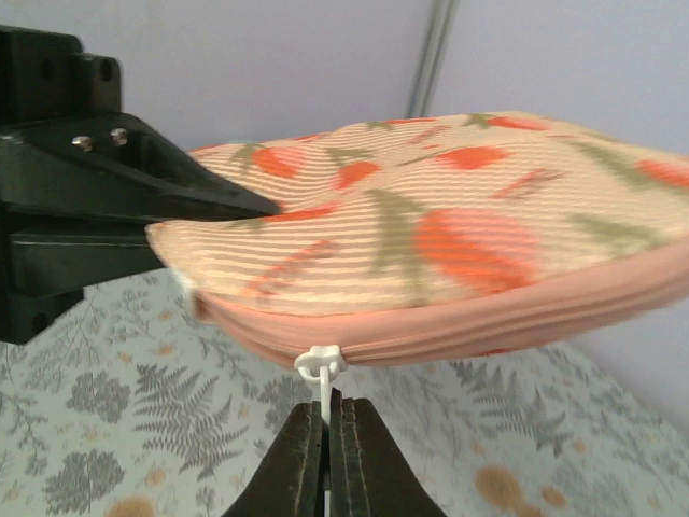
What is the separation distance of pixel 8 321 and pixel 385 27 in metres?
0.697

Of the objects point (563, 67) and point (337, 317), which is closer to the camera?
point (337, 317)

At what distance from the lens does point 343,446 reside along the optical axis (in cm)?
7.1

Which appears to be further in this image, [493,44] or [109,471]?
[493,44]

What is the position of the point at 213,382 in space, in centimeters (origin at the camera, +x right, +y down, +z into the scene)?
(-14.3, 13.6, 49.8)

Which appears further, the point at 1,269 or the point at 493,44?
the point at 493,44

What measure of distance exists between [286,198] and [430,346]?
0.080m

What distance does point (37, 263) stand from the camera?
0.133 meters

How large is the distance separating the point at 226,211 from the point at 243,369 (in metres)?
0.414

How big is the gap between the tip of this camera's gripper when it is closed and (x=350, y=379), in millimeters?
454

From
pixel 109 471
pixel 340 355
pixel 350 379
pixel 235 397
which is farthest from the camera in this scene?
pixel 350 379

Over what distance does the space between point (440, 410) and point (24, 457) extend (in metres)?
0.414

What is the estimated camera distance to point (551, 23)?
1.948 ft

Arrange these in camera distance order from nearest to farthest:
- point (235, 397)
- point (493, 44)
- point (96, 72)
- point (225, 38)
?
point (96, 72), point (235, 397), point (225, 38), point (493, 44)

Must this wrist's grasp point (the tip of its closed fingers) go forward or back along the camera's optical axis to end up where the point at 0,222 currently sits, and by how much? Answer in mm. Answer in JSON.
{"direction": "forward", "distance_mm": 32}

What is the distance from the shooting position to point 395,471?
0.210 ft

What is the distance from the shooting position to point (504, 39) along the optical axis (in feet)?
2.155

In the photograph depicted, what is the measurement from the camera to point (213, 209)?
0.454ft

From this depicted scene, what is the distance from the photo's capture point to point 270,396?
496 millimetres

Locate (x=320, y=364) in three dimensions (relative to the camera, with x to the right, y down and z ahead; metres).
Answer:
(-0.005, 0.021, 0.093)

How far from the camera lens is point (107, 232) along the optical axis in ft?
0.451

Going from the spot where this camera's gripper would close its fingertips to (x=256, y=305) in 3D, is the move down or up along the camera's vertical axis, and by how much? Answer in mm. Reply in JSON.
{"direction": "up", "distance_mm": 24}

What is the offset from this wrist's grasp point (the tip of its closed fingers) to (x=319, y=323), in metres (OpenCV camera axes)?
(-0.003, -0.021, 0.002)

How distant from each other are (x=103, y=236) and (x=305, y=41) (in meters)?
0.597

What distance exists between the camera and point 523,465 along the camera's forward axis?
483 millimetres

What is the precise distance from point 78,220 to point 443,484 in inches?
16.75

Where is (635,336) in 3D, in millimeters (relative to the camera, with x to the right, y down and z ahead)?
(365, 98, 589)
